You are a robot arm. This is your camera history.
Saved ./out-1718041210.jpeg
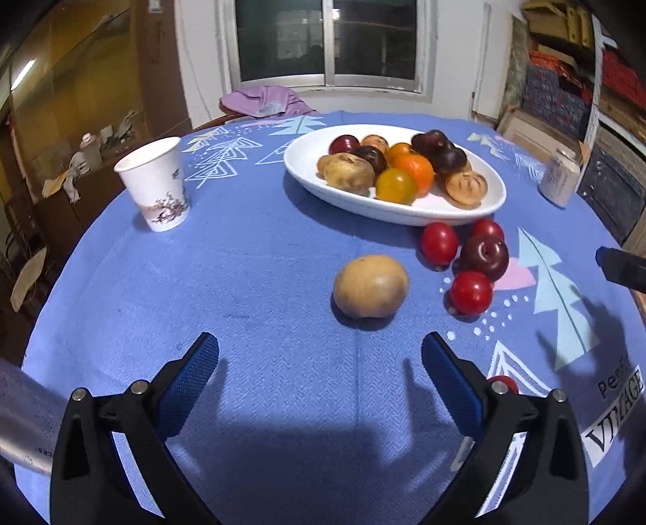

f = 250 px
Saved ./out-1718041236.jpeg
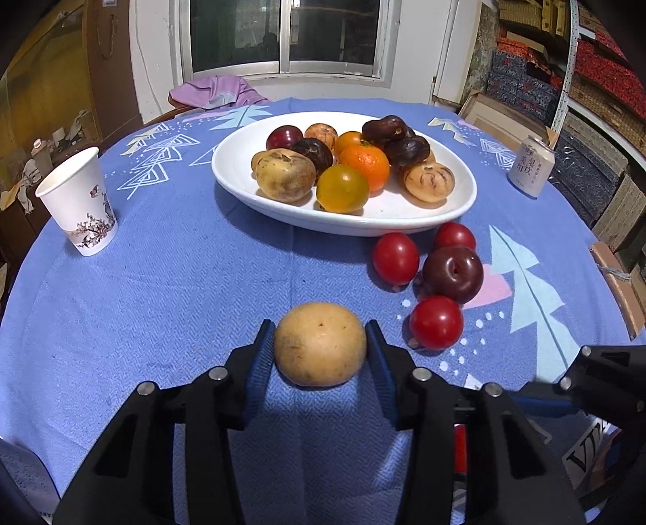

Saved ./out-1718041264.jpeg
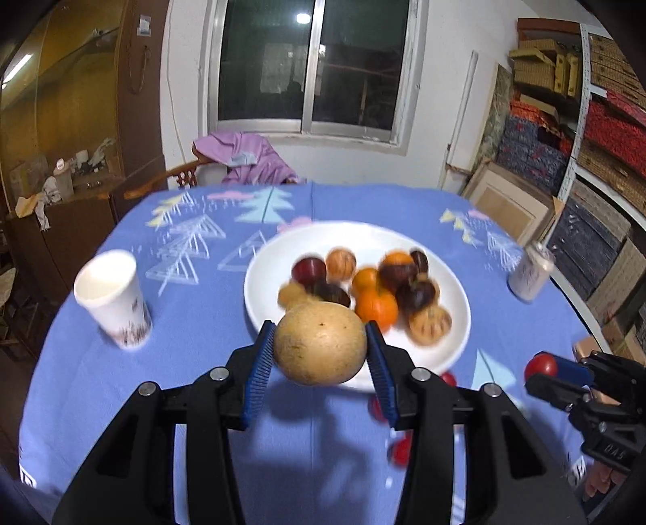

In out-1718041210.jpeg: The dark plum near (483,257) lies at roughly 146 mm from the camera.
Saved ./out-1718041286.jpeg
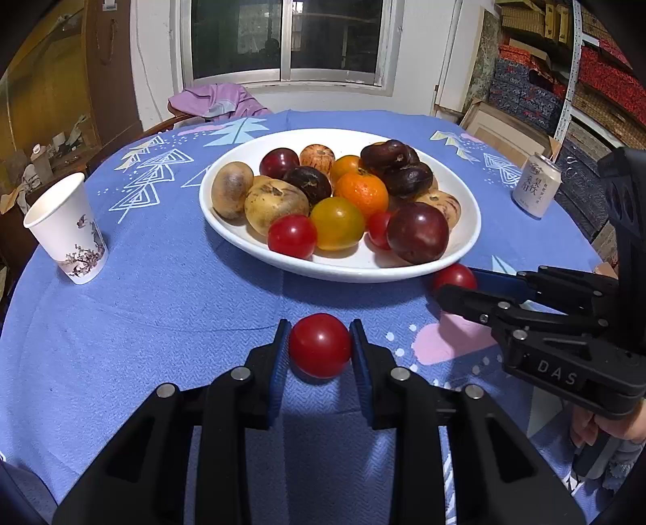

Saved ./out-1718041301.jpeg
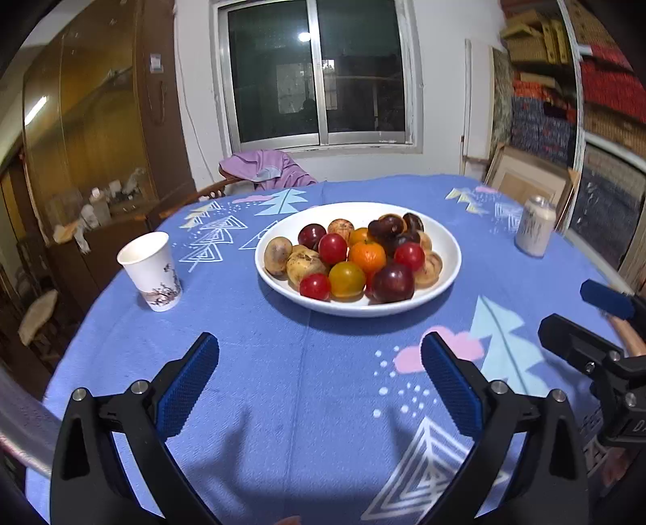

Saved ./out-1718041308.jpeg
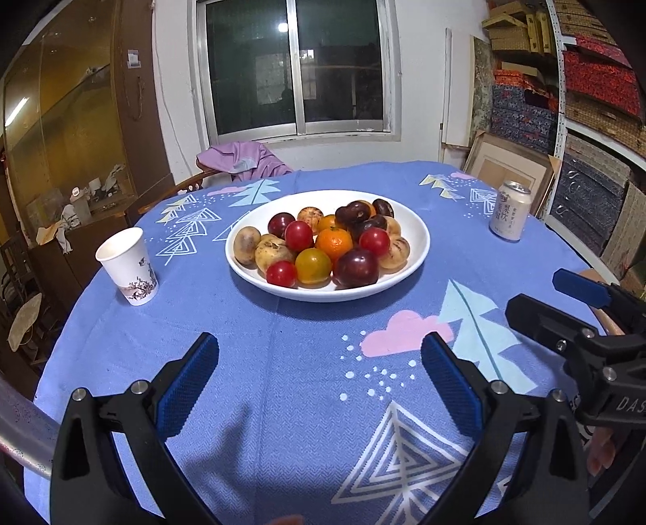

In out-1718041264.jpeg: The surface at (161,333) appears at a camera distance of 221 mm.
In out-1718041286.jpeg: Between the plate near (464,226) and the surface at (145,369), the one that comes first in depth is the surface at (145,369).
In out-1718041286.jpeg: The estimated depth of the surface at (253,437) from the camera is 101 mm.
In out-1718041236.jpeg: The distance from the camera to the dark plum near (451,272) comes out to 128 mm.
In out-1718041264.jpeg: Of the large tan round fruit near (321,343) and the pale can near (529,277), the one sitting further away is the pale can.
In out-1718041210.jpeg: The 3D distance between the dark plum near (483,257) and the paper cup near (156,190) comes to 280 mm.
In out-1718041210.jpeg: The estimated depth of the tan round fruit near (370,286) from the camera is 128 mm.
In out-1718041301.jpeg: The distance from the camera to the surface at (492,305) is 235 mm.
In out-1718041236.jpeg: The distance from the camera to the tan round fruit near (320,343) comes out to 99 mm.
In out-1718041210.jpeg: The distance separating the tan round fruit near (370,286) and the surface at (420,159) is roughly 162 mm.
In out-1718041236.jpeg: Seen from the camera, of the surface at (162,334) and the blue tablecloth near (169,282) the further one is the blue tablecloth near (169,282).
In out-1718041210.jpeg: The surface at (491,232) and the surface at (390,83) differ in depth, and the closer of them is the surface at (491,232).
